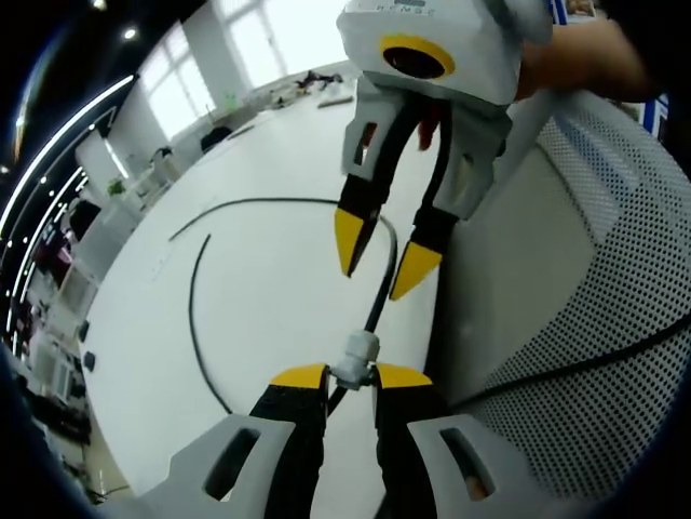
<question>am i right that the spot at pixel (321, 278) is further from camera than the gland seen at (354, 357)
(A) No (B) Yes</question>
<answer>(B)</answer>
